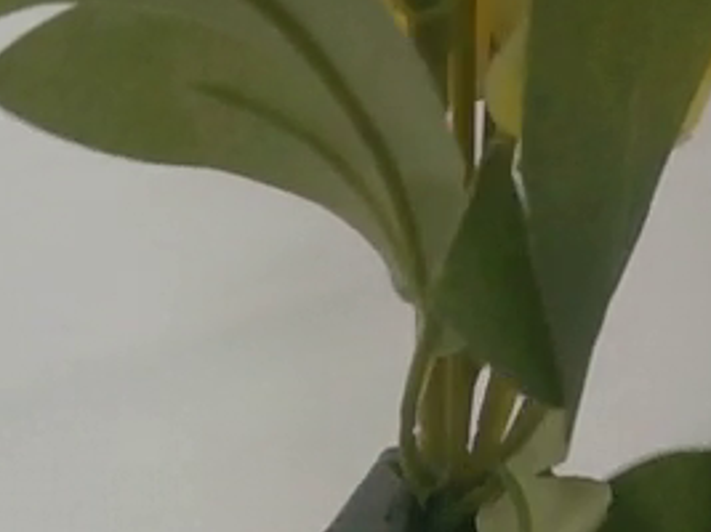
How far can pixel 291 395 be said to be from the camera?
39.7cm

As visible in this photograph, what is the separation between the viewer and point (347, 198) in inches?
4.21

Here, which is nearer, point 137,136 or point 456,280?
point 456,280

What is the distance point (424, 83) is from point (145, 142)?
1.28 inches

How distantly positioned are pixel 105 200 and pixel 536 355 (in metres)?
0.265

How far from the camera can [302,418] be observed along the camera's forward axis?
40.4cm

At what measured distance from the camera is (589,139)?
0.088 metres

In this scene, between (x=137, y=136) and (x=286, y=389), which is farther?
(x=286, y=389)

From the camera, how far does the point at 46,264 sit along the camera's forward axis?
34.7cm

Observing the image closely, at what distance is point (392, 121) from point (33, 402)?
1.005 ft

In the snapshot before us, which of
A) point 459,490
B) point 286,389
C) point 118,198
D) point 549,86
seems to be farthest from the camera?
point 286,389

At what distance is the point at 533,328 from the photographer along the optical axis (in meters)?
0.092

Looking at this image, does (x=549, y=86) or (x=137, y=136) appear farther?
(x=137, y=136)

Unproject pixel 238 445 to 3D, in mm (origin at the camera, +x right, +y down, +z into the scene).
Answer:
(-45, 70, 406)

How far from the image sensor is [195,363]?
380 millimetres

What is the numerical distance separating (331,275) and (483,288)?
0.281 meters

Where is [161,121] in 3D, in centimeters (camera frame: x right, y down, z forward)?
(-2.0, -1.5, 11.1)

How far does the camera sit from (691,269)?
0.400 m

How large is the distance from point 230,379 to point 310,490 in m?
0.070

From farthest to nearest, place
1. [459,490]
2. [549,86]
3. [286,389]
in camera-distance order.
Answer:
[286,389], [459,490], [549,86]

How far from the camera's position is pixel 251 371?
0.387 metres

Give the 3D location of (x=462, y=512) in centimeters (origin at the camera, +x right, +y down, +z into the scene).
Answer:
(1.1, 2.6, 10.9)
